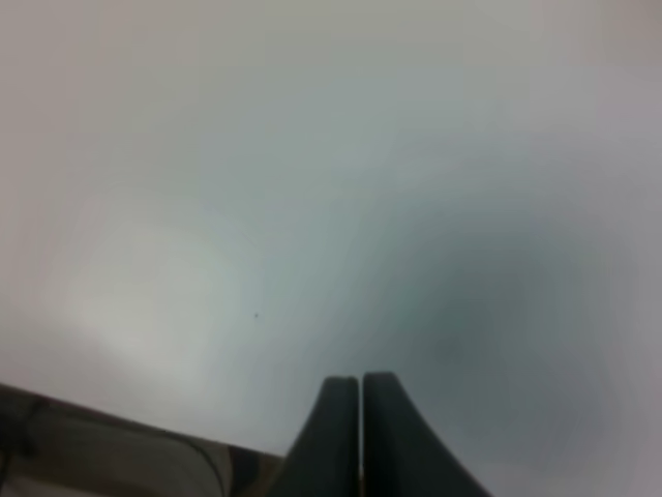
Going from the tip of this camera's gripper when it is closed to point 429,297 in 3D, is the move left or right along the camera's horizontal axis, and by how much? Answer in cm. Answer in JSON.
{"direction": "right", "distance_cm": 4.2}

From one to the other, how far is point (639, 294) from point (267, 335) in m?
0.177

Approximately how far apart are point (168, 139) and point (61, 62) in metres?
0.056

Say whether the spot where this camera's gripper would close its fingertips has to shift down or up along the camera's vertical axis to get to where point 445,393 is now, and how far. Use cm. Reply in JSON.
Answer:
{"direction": "down", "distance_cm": 3.7}

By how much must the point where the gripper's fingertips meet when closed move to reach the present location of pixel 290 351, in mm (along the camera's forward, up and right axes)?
(166, -17, -22)

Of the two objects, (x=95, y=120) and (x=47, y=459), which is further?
(x=47, y=459)

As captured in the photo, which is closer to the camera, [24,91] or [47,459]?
[24,91]

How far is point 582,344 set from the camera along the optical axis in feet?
0.978

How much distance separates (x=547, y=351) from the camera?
0.973ft

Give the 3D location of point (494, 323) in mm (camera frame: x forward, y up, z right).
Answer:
(295, -35, 75)

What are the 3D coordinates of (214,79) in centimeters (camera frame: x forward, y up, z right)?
(28.7, 7.7, -5.4)

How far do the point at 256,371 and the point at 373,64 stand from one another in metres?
0.151

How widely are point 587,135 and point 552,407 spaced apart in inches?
5.08

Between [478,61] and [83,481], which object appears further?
[83,481]

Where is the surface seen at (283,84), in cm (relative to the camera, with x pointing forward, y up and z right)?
(29.0, 7.6, -2.3)

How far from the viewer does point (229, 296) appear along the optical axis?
0.935ft

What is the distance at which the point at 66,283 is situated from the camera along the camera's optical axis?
27.9cm

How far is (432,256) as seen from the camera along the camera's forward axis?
294 mm

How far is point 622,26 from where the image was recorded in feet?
0.998

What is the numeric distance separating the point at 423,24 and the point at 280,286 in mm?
139

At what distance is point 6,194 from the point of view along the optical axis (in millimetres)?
278

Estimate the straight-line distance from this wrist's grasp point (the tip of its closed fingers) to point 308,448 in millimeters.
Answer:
31

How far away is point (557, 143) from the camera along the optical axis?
30.0 centimetres

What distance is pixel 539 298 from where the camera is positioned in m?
0.297

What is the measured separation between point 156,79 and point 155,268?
85 millimetres
